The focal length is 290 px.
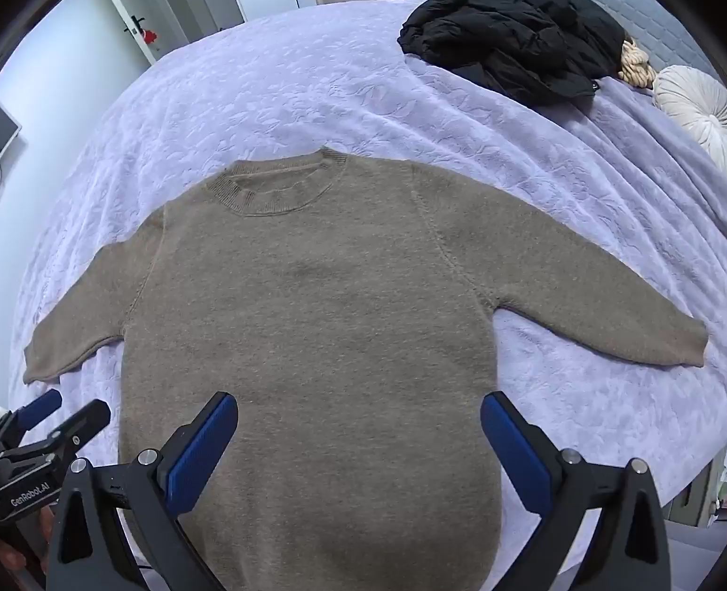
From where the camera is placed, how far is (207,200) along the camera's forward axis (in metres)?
0.317

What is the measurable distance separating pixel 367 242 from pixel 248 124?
304mm

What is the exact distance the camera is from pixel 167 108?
0.474 m

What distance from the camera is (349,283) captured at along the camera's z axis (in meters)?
0.272

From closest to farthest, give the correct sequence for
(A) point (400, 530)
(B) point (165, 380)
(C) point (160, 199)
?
(A) point (400, 530), (B) point (165, 380), (C) point (160, 199)

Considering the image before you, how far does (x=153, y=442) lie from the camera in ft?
0.720

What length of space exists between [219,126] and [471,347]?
503 millimetres

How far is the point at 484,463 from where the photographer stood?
0.197 metres

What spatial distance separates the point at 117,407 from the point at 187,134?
462 millimetres

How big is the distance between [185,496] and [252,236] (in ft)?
0.927

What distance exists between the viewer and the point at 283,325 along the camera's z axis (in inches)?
10.31

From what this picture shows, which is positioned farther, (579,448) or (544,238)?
(544,238)

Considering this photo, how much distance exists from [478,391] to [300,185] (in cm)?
28.7

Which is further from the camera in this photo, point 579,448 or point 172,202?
point 172,202

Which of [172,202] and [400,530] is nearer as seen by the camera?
[400,530]

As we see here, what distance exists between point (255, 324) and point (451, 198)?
0.244 metres

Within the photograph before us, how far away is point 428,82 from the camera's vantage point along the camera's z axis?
38.6 centimetres

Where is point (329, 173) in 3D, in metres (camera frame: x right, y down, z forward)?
(-0.039, -0.144, 0.321)

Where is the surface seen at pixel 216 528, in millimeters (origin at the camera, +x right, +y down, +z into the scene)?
(-140, 219, 182)

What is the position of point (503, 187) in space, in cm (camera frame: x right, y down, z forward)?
(16.7, -13.2, 30.2)

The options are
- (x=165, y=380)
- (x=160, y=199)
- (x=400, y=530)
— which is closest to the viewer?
(x=400, y=530)

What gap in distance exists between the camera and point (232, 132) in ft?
1.241

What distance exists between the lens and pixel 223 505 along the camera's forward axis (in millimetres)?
193
